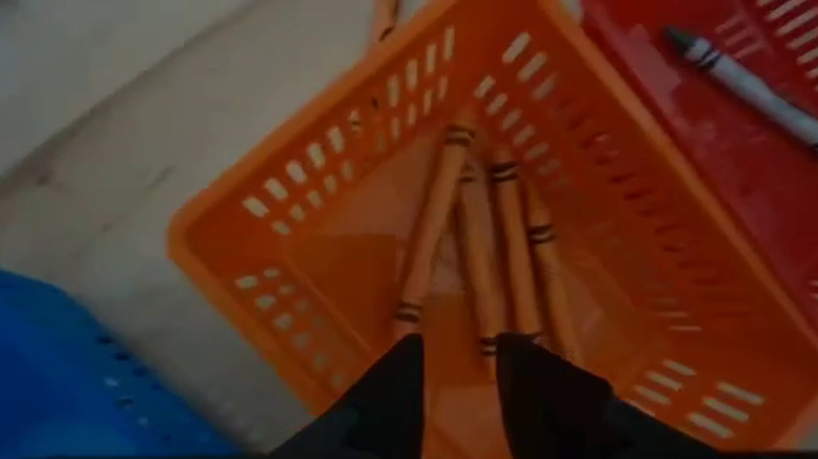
Which side of the orange crayon @ [459, 133], right or left from the camera's view, is farther from the grey-white crayon @ [695, 46] for a hand to reach in? left
Turn the photo upside down with a half-turn. Is the orange crayon @ [459, 133] then to the right or left of the grey-white crayon @ [695, 46]? right
In pixel coordinates with the origin at the top-left and y increasing downward, which has the smaller y value: the orange crayon @ [459, 133] or the grey-white crayon @ [695, 46]? the grey-white crayon
Reading the picture downward from its upper edge, which comes last, the orange crayon @ [459, 133] or the grey-white crayon @ [695, 46]? the orange crayon
